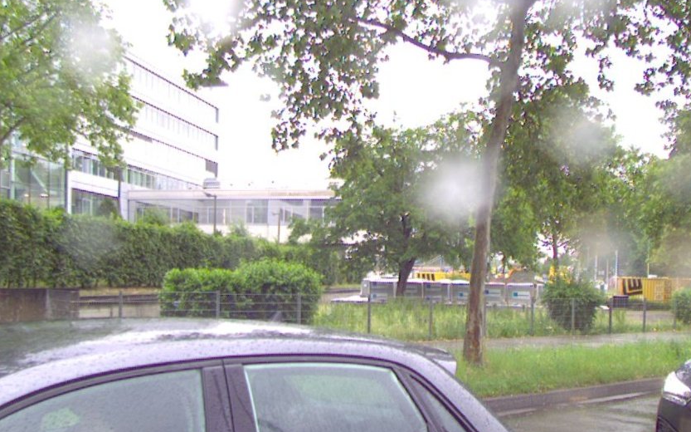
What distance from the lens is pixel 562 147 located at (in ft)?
57.8

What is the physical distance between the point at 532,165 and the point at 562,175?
1.49 metres

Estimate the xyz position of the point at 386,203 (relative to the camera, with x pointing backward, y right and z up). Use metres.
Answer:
(-33.31, 1.64, 0.49)

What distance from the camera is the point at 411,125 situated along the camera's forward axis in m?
38.0

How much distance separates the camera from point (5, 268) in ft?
58.3

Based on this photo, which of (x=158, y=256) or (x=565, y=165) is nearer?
(x=565, y=165)

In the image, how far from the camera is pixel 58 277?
2017cm

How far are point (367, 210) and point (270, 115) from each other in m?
19.0

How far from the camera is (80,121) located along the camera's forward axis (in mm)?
33461

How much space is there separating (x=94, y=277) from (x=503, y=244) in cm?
1790

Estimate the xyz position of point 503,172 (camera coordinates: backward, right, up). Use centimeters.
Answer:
(-1786, 335, 88)

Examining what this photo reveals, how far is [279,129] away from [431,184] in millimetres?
20692

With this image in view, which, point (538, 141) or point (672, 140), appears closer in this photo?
point (538, 141)

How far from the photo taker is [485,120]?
56.3 feet

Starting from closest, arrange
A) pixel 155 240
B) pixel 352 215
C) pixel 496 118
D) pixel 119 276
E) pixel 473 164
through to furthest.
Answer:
pixel 496 118 < pixel 473 164 < pixel 119 276 < pixel 155 240 < pixel 352 215

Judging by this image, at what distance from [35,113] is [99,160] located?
8.27 meters

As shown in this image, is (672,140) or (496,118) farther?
(672,140)

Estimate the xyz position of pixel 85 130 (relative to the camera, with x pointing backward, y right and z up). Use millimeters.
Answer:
(-33900, -10722, 3365)

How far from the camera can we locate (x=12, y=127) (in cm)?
3163

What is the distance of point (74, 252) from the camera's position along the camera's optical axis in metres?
20.6

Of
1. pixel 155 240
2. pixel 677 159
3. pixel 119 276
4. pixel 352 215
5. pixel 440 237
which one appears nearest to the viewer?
pixel 119 276

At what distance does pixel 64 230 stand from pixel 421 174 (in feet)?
59.4

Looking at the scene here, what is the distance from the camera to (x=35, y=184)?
205 feet
